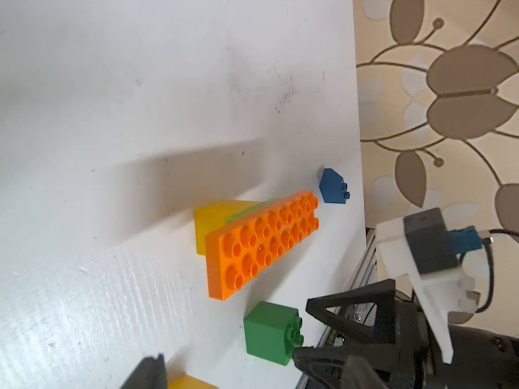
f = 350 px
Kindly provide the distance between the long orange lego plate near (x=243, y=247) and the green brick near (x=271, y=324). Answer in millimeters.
129 millimeters
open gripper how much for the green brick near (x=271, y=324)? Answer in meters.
0.053 meters
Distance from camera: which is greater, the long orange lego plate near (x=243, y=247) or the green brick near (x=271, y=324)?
The green brick
